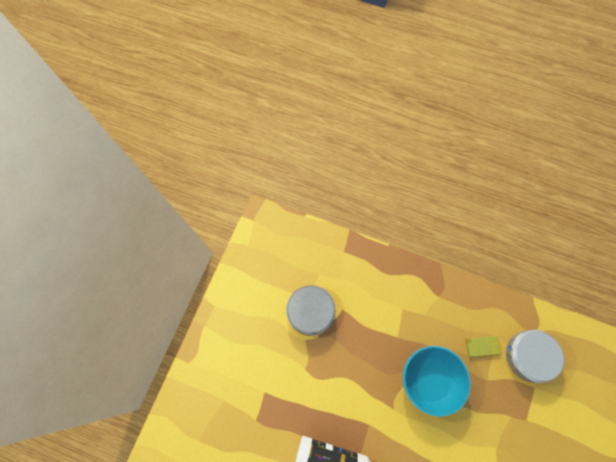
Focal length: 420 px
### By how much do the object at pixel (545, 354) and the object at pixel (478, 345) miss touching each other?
0.9 centimeters

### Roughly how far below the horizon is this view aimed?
73°

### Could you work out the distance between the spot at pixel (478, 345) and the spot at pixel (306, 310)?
30.4 centimeters

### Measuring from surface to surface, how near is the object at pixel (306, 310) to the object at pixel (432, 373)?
13.7 centimeters

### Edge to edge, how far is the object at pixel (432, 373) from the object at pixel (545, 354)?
8.4 centimeters

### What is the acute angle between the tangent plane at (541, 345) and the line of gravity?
90°

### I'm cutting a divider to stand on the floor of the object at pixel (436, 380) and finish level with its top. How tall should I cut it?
3.7 centimeters

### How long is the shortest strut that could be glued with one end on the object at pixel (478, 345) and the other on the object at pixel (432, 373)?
3.3 centimeters

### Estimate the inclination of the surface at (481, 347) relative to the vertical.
90°

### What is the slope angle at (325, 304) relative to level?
0°

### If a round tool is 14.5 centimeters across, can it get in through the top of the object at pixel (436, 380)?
No

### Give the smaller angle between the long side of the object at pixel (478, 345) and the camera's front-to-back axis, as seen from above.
87°

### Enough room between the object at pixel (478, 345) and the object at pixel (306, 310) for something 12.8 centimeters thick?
Yes

